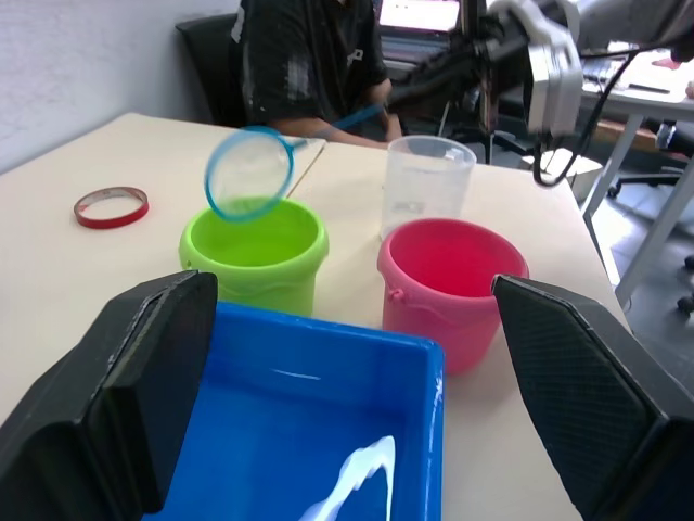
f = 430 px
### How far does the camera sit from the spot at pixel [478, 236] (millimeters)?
The spot at pixel [478, 236] appears at a camera distance of 354 millimeters.

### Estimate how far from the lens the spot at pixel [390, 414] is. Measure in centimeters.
The spot at pixel [390, 414] lies at roughly 28.2 centimeters from the camera.

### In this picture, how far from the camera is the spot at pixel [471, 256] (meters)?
The z-distance from the camera to the spot at pixel [471, 256] is 0.364 meters.

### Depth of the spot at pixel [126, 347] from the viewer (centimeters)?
In camera coordinates, the spot at pixel [126, 347] has a depth of 6.1 centimeters.

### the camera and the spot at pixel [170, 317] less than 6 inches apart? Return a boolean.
true

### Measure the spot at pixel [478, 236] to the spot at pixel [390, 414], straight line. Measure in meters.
The spot at pixel [478, 236] and the spot at pixel [390, 414] sit about 0.163 meters from each other.

